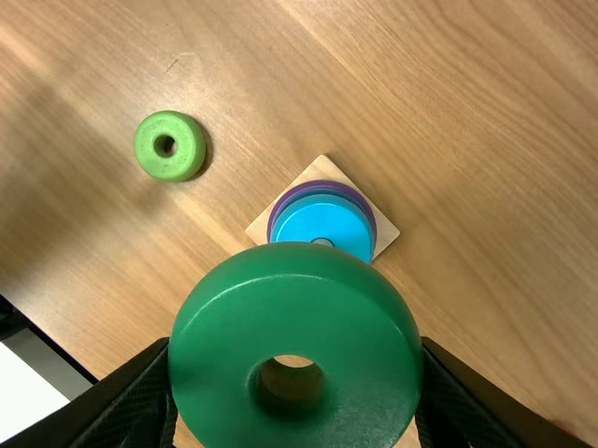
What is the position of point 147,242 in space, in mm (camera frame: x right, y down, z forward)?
(-122, 14, 303)

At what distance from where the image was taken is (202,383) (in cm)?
8.4

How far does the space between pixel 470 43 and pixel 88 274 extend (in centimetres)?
35.6

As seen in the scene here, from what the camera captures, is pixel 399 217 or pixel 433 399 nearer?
pixel 433 399

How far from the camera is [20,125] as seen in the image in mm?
293

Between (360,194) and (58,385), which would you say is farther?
(58,385)

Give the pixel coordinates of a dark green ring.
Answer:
[299,316]

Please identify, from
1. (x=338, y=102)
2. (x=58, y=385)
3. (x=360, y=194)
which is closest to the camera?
(x=360, y=194)

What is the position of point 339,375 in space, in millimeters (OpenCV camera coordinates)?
(11, 34, 83)

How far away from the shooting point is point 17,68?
28.5 centimetres

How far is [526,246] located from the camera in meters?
0.284

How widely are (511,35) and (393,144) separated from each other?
4.38 inches

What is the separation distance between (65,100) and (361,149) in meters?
0.238

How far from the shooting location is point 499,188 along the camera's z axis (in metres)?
0.277

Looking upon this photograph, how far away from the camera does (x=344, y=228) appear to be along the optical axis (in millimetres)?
211

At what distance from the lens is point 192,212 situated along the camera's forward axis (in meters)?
0.296

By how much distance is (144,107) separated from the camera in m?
0.284

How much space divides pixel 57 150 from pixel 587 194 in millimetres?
420
